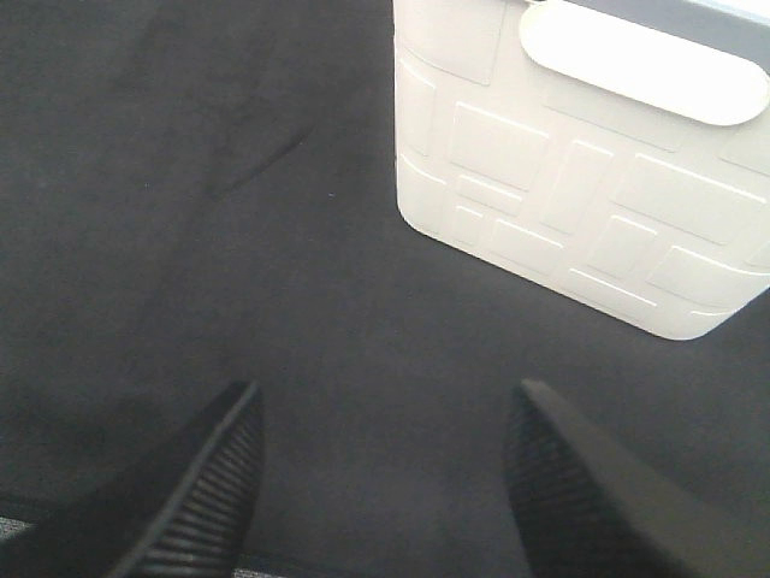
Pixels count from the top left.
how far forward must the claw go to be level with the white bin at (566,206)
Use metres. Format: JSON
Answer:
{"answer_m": 0.190}
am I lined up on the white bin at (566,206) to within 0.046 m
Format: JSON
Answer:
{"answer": false}
